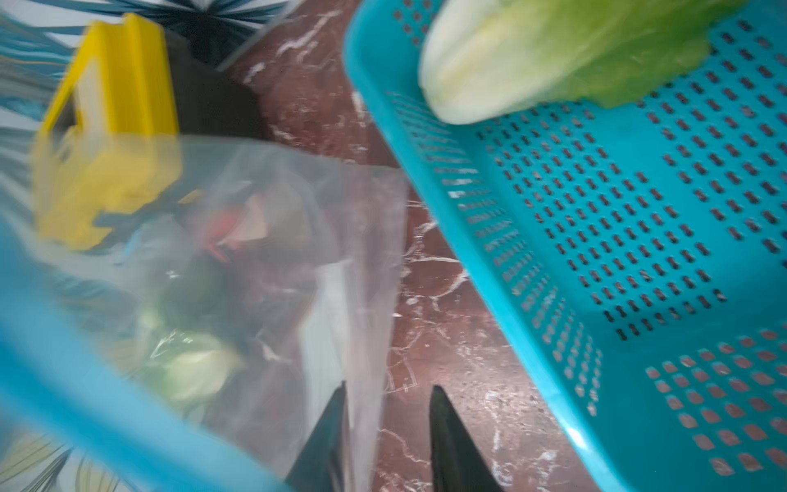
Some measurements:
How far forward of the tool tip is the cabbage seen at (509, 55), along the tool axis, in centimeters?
The cabbage seen at (509, 55) is 16 centimeters ahead.

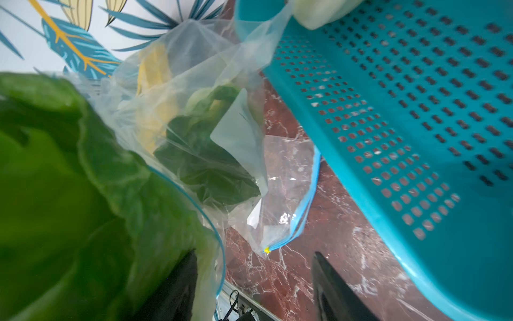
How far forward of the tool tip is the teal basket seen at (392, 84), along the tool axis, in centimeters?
The teal basket seen at (392, 84) is 15 centimeters ahead.

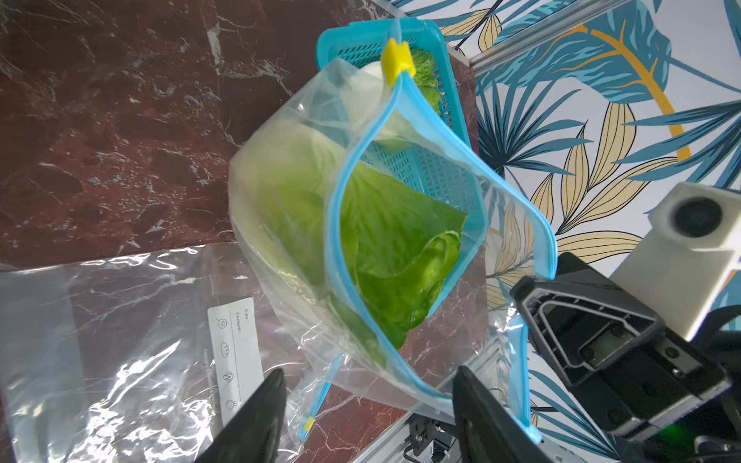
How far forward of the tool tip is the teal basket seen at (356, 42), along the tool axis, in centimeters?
The teal basket seen at (356, 42) is 29 centimeters ahead.

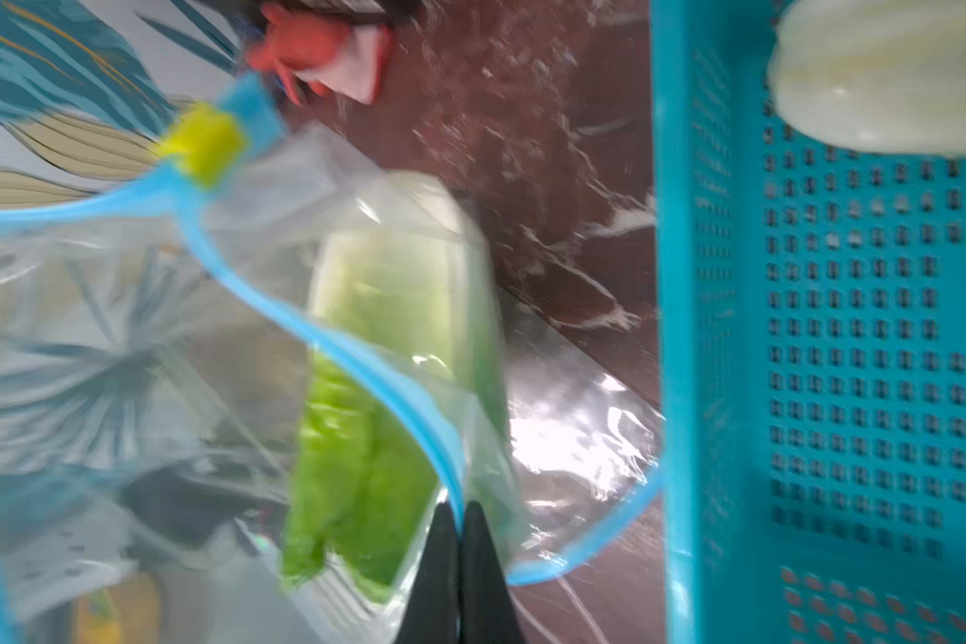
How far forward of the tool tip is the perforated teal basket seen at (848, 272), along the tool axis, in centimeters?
The perforated teal basket seen at (848, 272) is 14 centimeters ahead.

